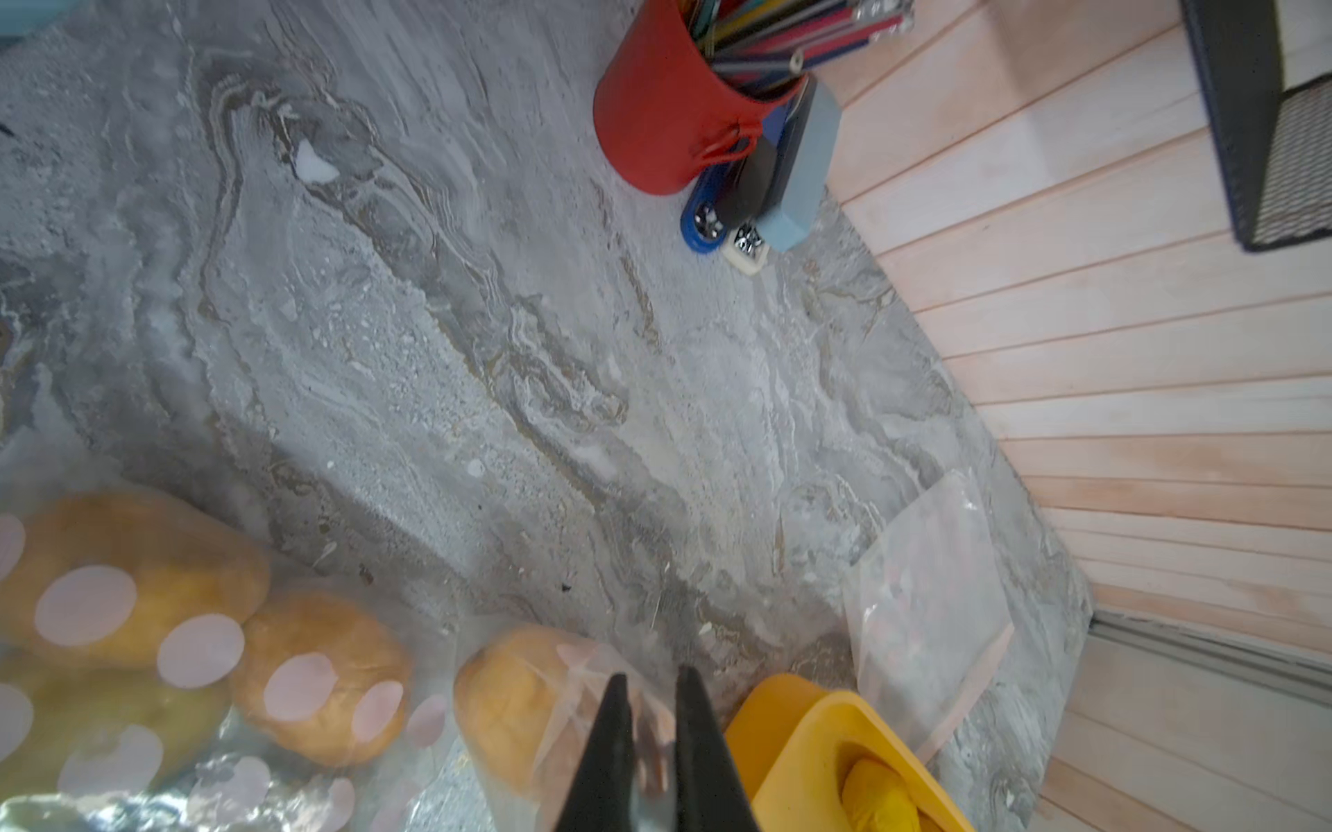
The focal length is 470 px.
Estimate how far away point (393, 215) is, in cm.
27.2
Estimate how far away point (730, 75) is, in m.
0.26
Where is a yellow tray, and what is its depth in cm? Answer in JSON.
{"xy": [802, 732], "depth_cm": 32.1}
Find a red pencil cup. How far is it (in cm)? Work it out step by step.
Location: (673, 123)
Edges: (611, 62), (743, 156)
Apparent size = sqrt((743 - 611)^2 + (156 - 62)^2) = 162 px
Physical size: about 9.8 cm
Distance = focal length * physical size / apparent size = 470 * 9.8 / 162 = 28.4 cm
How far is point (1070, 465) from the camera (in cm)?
53.9
